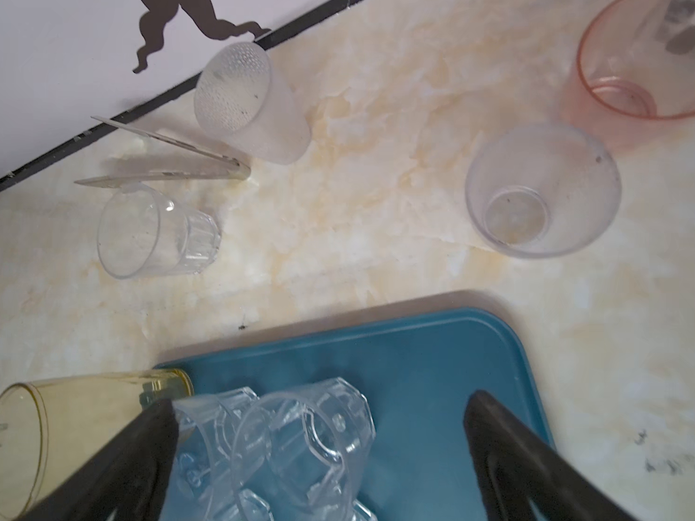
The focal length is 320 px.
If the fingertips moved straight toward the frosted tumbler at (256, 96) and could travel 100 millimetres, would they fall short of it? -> Yes.
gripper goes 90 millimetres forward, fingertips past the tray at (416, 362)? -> No.
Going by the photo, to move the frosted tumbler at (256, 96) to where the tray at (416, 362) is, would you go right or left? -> right
